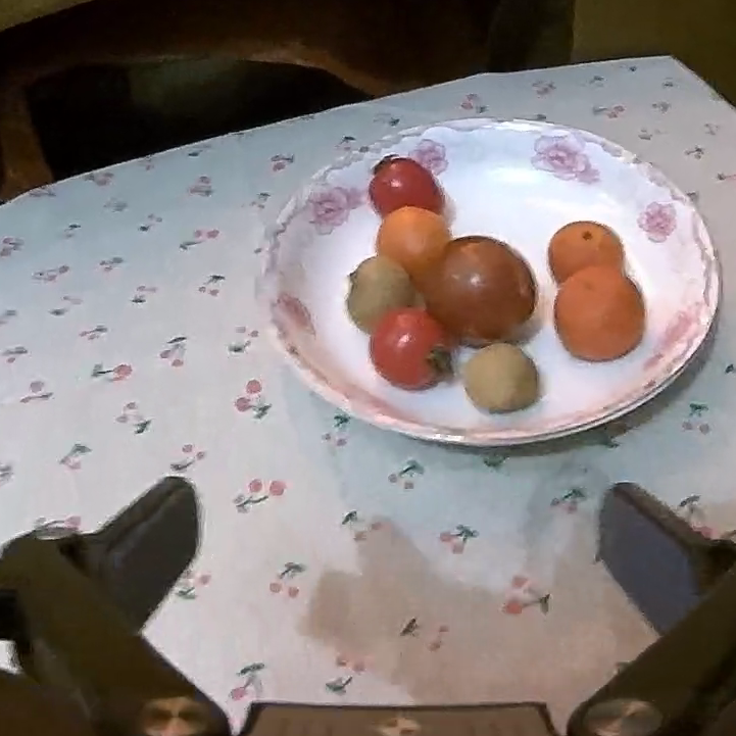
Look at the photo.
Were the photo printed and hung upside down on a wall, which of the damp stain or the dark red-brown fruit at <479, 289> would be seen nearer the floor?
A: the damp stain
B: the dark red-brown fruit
B
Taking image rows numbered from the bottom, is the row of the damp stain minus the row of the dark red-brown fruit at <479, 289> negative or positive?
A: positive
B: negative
B
